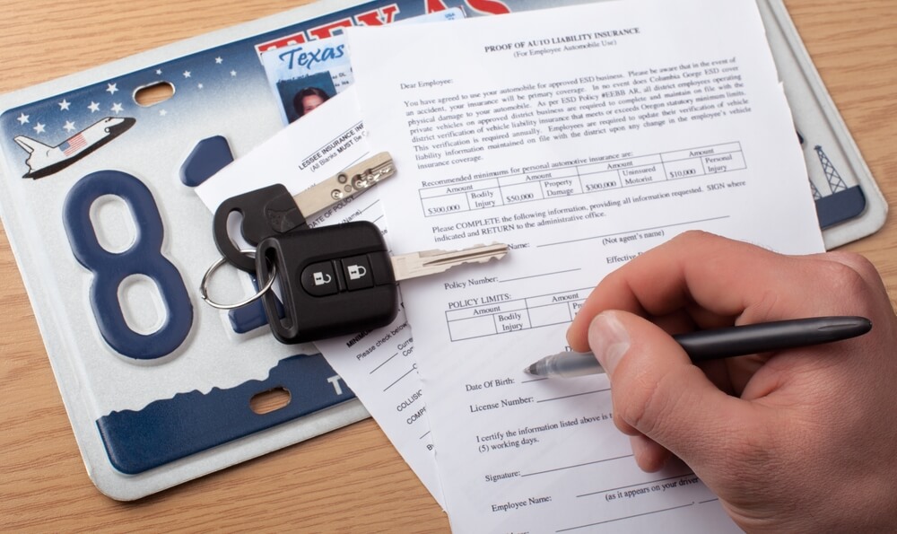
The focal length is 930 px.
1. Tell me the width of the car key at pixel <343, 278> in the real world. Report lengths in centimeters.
4.1 cm
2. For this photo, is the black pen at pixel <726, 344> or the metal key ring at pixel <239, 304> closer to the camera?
the black pen
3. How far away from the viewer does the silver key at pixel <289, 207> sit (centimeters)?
36.1 cm
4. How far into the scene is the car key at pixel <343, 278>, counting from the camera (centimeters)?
34.8 cm
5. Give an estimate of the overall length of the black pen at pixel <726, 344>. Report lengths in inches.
4.4 in
